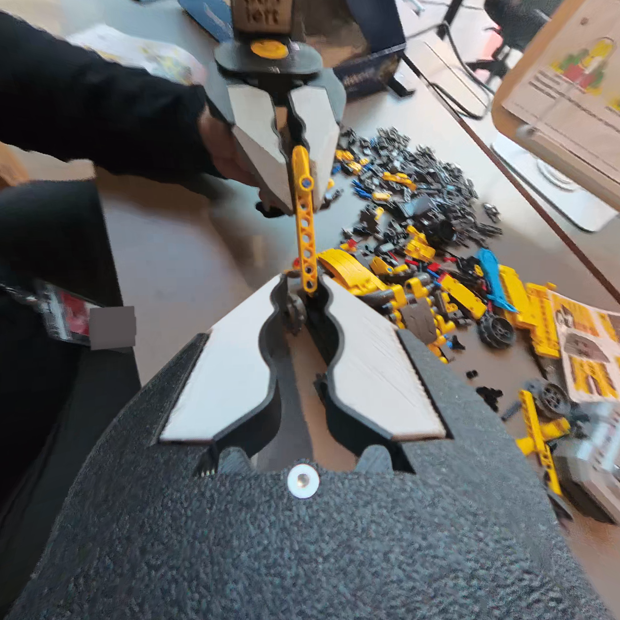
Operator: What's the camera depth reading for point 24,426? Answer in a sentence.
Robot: It's roughly 23.8 centimeters from the lens.
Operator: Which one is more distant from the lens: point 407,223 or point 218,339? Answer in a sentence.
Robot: That would be point 407,223.
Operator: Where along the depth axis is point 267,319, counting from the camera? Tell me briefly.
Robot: 10.2 centimeters from the camera.
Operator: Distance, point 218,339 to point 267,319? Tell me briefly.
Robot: Approximately 1.9 centimeters.
